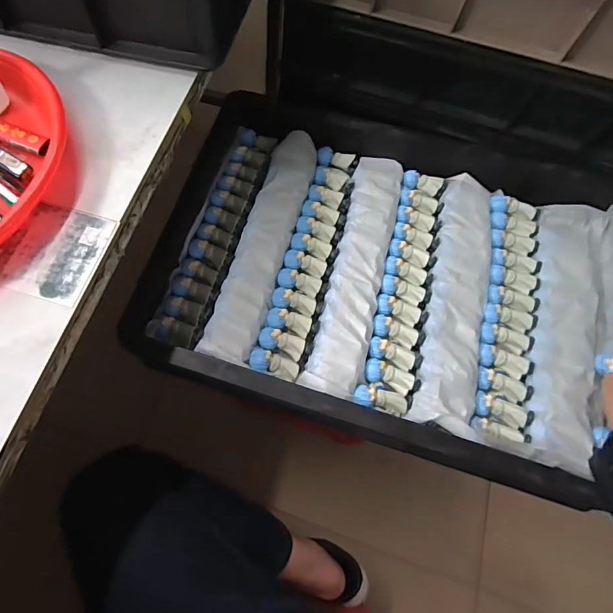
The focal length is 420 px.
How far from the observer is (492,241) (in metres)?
0.581

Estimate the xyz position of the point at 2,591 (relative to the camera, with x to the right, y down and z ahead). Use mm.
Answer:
(-538, 501, 693)

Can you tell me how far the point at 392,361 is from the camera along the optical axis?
512mm

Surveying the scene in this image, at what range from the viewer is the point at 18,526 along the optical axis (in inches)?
28.60

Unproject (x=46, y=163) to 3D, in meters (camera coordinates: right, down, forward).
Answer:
(-0.207, -0.114, 0.302)

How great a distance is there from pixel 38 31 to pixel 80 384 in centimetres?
62.4

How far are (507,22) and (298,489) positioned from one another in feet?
3.087

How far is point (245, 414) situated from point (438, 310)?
2.074ft

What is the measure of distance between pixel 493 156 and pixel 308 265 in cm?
29.9

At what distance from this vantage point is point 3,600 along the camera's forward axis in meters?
0.694

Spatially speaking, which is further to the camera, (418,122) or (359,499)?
(359,499)

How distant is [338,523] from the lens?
988mm

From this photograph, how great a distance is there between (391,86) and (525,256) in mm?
322

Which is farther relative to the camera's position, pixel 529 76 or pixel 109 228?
pixel 529 76

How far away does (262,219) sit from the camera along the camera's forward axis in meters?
0.546

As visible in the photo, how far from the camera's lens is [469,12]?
51.7 centimetres

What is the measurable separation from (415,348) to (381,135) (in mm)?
306

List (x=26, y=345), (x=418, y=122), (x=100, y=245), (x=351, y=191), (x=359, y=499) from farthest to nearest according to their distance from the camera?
(x=359, y=499)
(x=418, y=122)
(x=351, y=191)
(x=100, y=245)
(x=26, y=345)

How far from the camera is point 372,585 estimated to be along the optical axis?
943 mm

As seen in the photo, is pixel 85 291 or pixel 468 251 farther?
pixel 468 251

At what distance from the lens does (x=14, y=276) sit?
29.8 cm

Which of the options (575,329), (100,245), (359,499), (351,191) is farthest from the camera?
(359,499)

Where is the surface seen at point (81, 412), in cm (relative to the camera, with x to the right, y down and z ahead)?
(-46.6, 21.8, 81.5)
